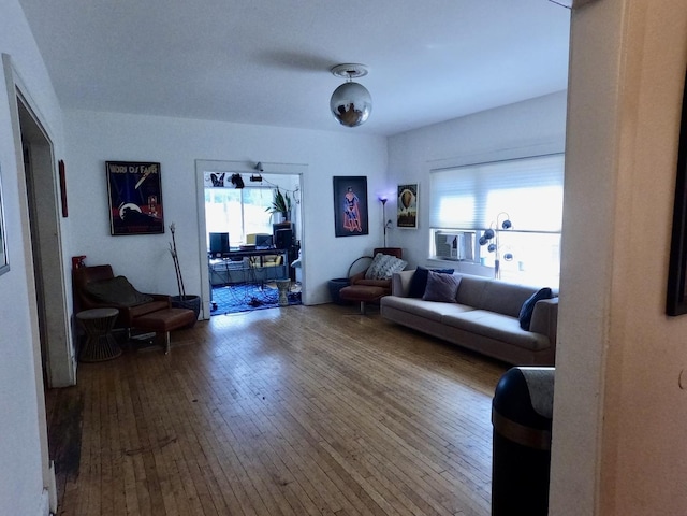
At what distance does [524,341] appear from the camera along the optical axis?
12.2 ft

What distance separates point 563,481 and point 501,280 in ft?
13.3

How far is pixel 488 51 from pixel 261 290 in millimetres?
6174

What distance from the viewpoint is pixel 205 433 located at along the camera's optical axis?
2.89m

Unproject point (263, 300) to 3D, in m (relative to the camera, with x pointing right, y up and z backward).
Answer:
(-1.45, -0.77, -7.33)

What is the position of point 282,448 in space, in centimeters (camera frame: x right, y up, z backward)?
(-40, -126, -269)

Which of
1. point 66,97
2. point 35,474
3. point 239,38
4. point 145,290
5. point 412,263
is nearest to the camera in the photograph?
point 35,474

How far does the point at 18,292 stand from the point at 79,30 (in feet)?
6.84

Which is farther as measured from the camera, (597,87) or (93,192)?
(93,192)

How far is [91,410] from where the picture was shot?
10.7ft

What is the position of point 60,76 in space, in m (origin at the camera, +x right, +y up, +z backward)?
(-2.69, 1.72, -3.85)

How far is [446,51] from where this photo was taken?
337 cm

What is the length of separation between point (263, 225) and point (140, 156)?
481 centimetres

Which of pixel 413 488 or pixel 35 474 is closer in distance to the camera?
pixel 35 474

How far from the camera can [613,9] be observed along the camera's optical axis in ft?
3.81

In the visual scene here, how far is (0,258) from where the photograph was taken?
1.51m

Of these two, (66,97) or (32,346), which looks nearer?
(32,346)

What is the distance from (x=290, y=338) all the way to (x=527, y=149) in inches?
147

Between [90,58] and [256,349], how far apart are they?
3226mm

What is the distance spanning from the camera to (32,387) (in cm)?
202

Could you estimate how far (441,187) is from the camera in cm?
625

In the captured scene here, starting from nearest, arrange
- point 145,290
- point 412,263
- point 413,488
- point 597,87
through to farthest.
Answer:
1. point 597,87
2. point 413,488
3. point 145,290
4. point 412,263

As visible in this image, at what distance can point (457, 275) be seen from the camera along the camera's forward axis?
5.41 meters
